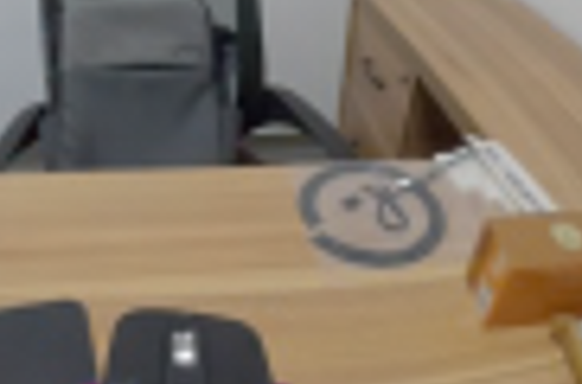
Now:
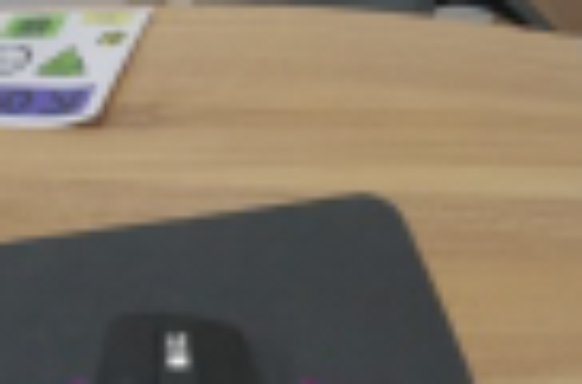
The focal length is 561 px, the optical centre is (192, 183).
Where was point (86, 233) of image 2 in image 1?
out of view
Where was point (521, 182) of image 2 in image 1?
[179, 286]
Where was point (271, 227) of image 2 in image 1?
[12, 319]
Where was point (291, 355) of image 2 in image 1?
[8, 383]
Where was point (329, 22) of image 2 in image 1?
[87, 182]
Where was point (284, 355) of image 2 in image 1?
[5, 383]
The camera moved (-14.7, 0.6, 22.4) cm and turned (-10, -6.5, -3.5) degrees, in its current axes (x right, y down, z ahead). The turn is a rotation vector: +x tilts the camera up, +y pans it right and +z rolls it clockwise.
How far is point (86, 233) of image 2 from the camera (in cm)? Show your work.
Same point in image 1: out of view, so can't triangulate
Depth ≈ 27.2 cm
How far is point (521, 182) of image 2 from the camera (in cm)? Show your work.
Same point in image 1: (179, 286)
Lens distortion: too large to triangulate
Depth ≈ 28.4 cm
